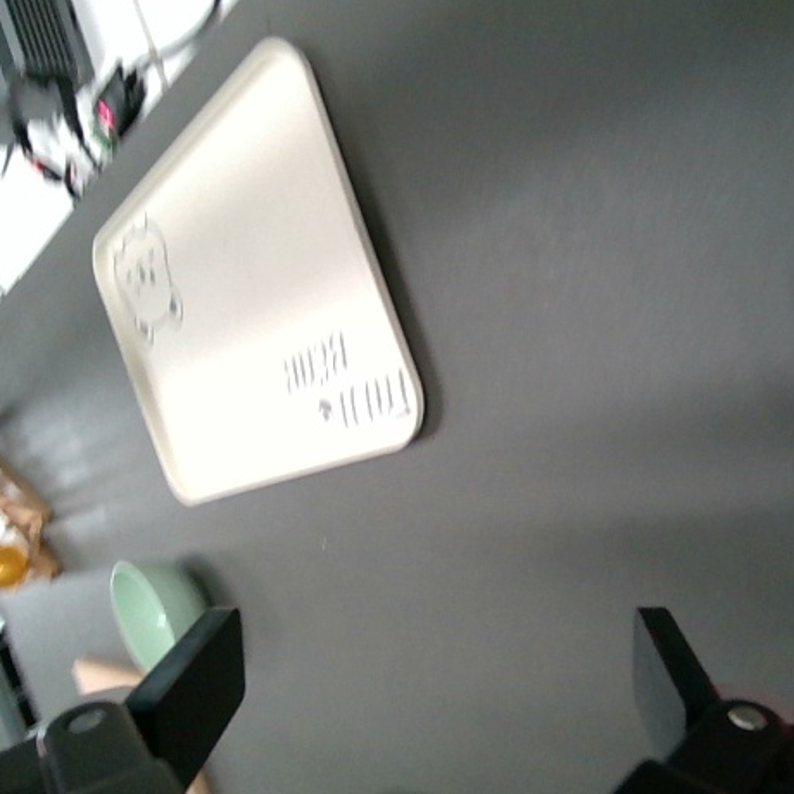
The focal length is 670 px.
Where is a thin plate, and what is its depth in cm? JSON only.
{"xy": [270, 366], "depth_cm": 51.3}
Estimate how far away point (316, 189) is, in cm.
43.1
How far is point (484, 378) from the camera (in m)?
0.385
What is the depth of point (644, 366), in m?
0.320
